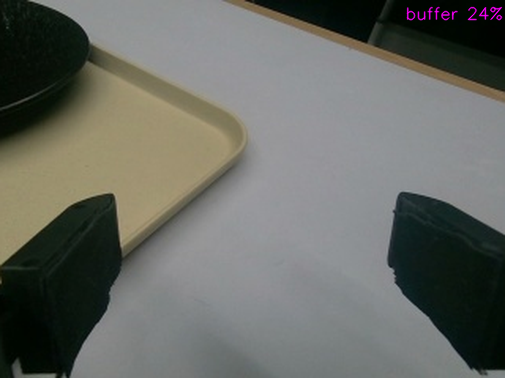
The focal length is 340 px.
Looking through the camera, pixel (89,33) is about 0.31 m away.
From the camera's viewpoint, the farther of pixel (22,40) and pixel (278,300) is pixel (22,40).
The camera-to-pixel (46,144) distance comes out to 0.20 m.
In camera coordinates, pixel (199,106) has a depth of 0.24 m.
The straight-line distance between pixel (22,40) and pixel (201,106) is 0.15 m.
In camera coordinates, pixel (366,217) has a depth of 0.21 m.
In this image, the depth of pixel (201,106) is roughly 0.24 m.
